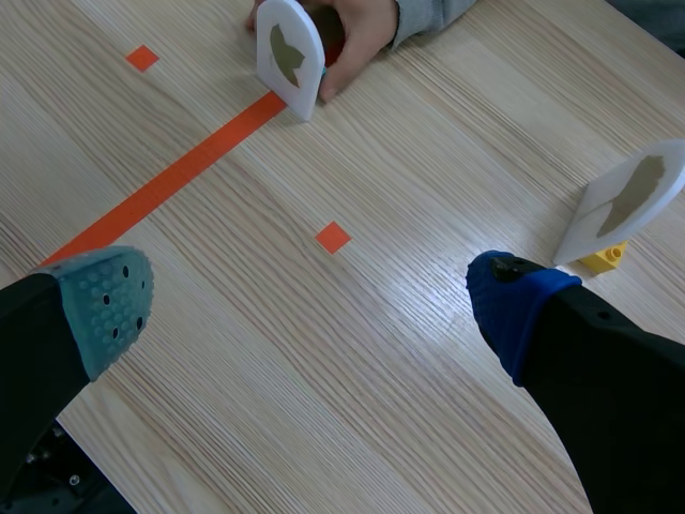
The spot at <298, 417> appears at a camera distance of 275 millimeters.
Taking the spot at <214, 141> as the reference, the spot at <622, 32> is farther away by 98 millimeters.
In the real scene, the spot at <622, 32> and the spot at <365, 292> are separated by 390 millimeters, point to point.
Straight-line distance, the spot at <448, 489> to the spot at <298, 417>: 111 millimeters.
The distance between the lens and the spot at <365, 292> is 307 millimeters.
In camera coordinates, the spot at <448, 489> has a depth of 274 millimeters.
